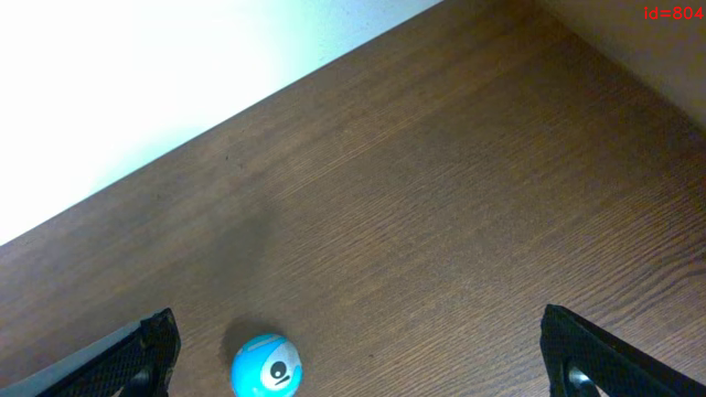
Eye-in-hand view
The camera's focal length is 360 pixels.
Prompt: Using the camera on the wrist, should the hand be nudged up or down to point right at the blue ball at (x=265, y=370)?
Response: Down

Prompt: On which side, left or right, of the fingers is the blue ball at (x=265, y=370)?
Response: Left

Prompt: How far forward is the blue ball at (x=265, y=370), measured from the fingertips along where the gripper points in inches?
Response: 5 inches

